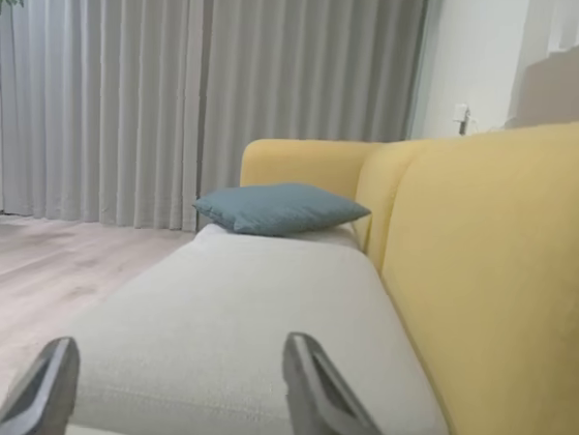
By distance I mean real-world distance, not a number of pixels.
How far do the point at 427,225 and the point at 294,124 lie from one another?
109.26 inches

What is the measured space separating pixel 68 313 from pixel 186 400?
1.36 metres

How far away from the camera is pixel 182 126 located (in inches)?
148.05

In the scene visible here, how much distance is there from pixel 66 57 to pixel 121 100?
0.53m

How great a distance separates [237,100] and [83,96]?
3.786 ft

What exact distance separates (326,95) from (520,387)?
333.9cm

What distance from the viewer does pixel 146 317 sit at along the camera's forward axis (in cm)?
73.9

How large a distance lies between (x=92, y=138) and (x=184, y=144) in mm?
718

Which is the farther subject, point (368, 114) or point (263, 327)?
point (368, 114)

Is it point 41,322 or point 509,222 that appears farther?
point 41,322

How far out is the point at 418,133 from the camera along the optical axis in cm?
329.1

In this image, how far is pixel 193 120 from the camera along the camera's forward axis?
3.75 metres

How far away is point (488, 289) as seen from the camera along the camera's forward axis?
0.64 meters

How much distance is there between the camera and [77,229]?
3.51 metres

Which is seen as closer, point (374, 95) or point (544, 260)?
point (544, 260)

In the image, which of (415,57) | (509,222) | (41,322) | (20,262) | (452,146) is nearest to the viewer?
(509,222)

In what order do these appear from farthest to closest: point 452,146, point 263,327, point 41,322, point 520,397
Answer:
1. point 41,322
2. point 452,146
3. point 263,327
4. point 520,397

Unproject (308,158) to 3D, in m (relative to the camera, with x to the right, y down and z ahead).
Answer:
(0.087, -0.296, 2.847)

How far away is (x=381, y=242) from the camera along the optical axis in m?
1.64

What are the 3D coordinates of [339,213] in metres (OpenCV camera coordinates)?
(0.156, -0.007, 1.768)

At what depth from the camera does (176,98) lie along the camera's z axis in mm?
3748

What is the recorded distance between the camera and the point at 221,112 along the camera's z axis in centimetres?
375.6

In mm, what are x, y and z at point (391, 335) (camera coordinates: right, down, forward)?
(162, 190, 853)
